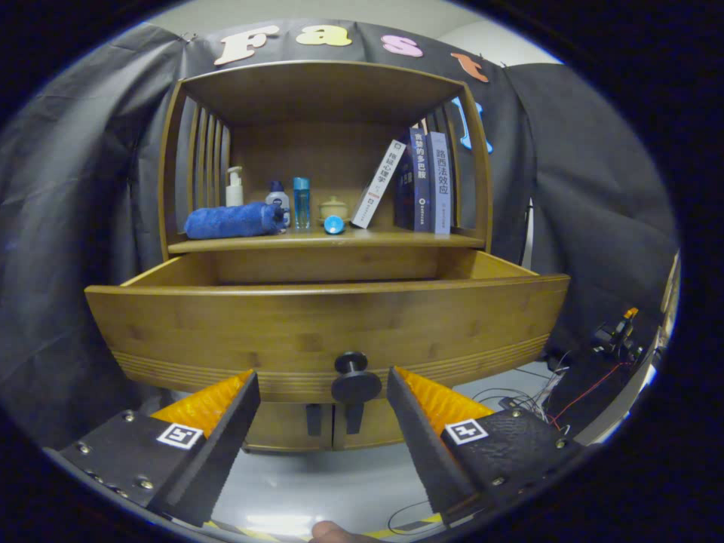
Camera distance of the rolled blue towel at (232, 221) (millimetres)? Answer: It's 351 millimetres away.
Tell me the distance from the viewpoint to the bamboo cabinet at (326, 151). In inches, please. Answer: About 24.6 inches from the camera.
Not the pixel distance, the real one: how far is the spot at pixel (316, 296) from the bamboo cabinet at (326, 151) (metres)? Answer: They're about 0.628 metres apart.
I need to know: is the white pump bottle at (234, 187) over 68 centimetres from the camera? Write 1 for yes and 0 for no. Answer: 0
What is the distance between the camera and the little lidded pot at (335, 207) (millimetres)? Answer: Roughly 568 millimetres.
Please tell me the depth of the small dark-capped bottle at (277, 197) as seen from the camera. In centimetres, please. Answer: 55.9 centimetres from the camera.
